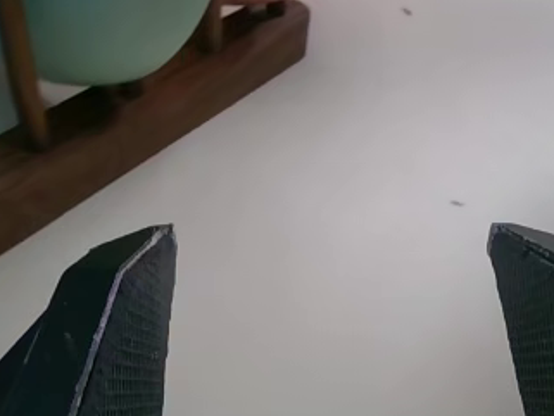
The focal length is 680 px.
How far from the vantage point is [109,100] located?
222 mm

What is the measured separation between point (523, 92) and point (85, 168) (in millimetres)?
172

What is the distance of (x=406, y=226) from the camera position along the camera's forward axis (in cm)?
21.3

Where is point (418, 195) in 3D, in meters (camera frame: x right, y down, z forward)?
(0.046, -0.004, 0.224)

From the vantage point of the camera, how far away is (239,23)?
0.259m

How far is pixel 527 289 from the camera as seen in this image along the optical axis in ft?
0.298

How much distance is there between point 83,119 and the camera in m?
0.215

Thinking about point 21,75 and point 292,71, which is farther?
point 292,71

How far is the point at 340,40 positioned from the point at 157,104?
0.097m

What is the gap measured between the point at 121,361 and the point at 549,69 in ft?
0.853

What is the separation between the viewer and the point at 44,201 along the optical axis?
0.202 meters

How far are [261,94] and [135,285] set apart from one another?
0.183m

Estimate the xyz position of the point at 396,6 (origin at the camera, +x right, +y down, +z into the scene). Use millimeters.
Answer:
(54, -92, 309)

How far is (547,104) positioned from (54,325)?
0.789ft

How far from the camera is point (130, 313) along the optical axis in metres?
0.079

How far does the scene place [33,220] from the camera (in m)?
0.201

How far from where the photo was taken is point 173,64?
0.786 ft

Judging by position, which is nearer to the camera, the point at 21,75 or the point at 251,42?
the point at 21,75

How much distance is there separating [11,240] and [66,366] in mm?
142

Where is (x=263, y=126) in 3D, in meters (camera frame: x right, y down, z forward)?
(-0.005, -0.029, 0.244)
